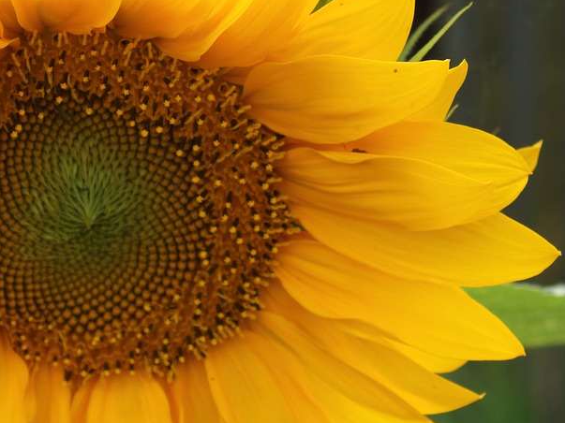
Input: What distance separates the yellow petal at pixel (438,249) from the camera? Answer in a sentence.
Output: In this image, the depth of the yellow petal at pixel (438,249) is roughly 15.5 inches.
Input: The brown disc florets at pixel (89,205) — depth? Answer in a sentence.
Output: The brown disc florets at pixel (89,205) appear at a camera distance of 17.5 inches.
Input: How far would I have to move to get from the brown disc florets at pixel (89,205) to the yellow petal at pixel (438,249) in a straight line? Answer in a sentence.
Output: The estimated distance from the yellow petal at pixel (438,249) to the brown disc florets at pixel (89,205) is 3.8 inches.
